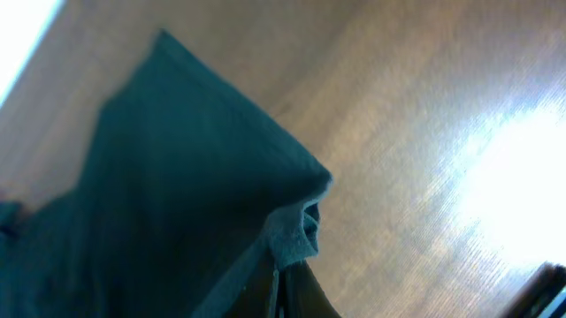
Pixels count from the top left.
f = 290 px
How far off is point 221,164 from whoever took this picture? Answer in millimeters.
Estimated at 374 mm.
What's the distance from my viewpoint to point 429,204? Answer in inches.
Depth: 12.2 in.
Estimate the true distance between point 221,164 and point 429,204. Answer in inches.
About 9.8 in apart.
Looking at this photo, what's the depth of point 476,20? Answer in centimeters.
Roughly 31.2 cm from the viewpoint.
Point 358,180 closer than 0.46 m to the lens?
Yes.
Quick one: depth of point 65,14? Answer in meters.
0.463 m, roughly.
